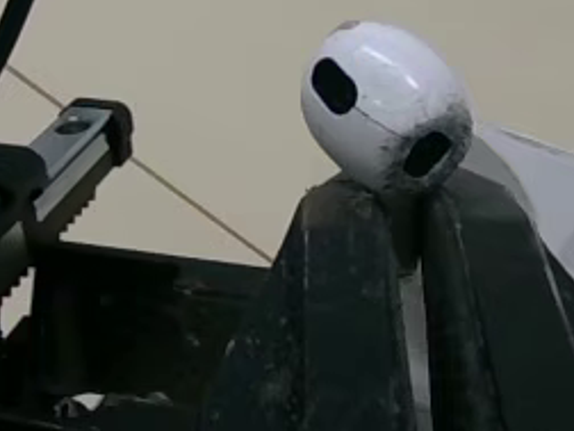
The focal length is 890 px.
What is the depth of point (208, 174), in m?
0.397
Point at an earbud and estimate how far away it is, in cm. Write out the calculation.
Location: (388, 108)
Edge pixels: (323, 47), (449, 172)
Size in the image = √((449 - 323)² + (172 - 47)²) = 177 px
True size ≈ 1.8 cm
Distance = focal length × true size / size in the image = 890 × 1.8 / 177 = 9.1 cm
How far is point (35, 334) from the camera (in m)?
0.138
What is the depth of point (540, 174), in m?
0.106
